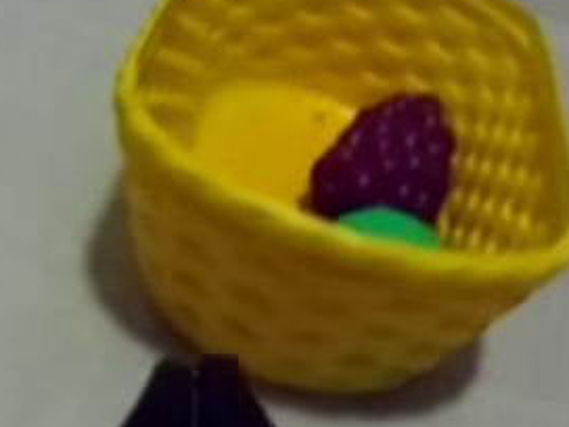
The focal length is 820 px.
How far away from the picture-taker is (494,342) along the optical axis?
38.1 centimetres

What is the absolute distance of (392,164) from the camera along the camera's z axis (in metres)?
0.375

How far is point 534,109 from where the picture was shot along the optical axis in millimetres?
376

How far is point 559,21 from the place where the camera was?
649mm

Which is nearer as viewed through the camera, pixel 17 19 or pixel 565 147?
pixel 565 147

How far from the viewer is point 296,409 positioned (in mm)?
328

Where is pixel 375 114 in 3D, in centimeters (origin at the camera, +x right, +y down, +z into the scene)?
(4.5, -4.9, 40.3)

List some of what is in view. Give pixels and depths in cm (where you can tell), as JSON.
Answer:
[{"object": "green fruit", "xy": [390, 229]}, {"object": "basket", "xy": [339, 306], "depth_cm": 27.2}]

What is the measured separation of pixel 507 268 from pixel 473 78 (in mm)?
193

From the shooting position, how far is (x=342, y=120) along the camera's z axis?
0.460 meters

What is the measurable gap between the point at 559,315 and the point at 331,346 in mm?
171

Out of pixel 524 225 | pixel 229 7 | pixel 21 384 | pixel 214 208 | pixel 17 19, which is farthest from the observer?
pixel 17 19

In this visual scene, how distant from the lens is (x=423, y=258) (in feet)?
0.821

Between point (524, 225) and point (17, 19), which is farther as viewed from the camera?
point (17, 19)

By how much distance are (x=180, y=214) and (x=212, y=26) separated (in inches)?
6.84

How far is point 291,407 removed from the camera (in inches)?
12.90

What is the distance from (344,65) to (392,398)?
7.84 inches

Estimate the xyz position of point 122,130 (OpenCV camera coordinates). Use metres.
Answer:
(-0.053, -0.027, 0.261)
